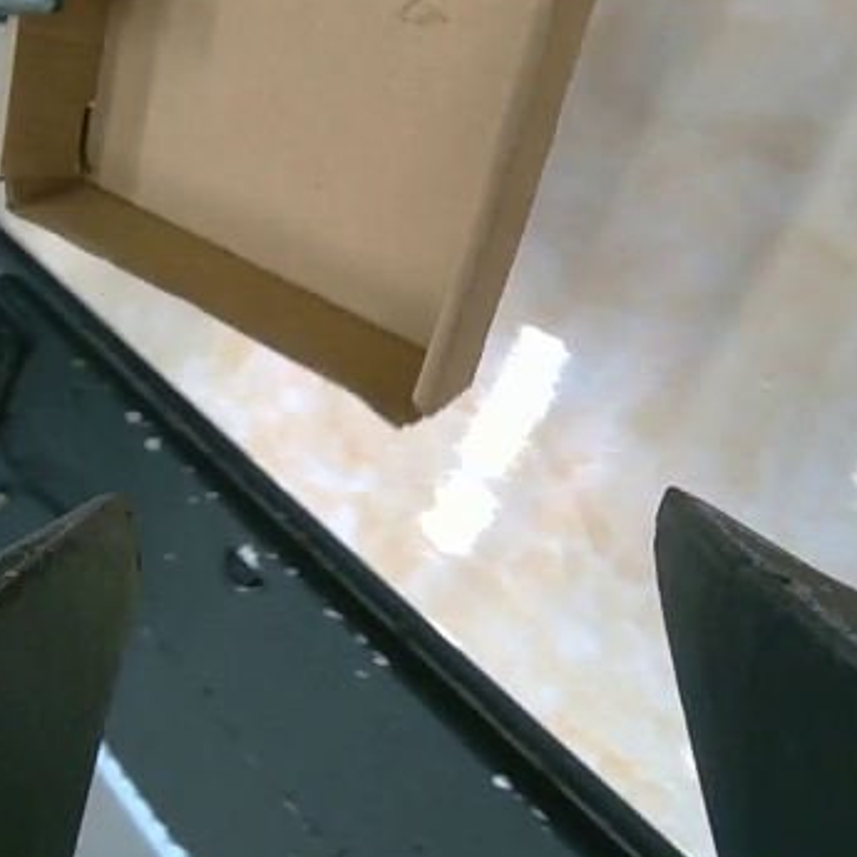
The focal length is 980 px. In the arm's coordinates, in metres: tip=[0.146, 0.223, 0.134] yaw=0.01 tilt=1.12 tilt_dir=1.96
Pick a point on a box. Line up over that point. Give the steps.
Box: pixel (286, 98)
Going straight down, the gripper lands at: (697, 506)
Offset right in the picture: about -0.060 m
Offset up in the picture: about 0.093 m
Picture right, in the arm's axes = (cos(yaw), sin(yaw)) = (cos(0.01), sin(0.01)) = (1.000, 0.010)
Picture up, in the arm's axes = (-sin(yaw), cos(yaw)) = (-0.010, 1.000)
Move = offset right * picture right + offset up * picture up = -0.060 * (1.000, 0.010) + 0.093 * (-0.010, 1.000) = (-0.061, 0.092) m
Goal = tip + move = (0.146, 0.223) + (-0.061, 0.092) = (0.085, 0.315) m
Distance to move = sqrt((-0.061)^2 + 0.092^2) = 0.110 m
Lined up before the move (within 0.02 m)? 0.110 >= 0.02, so no
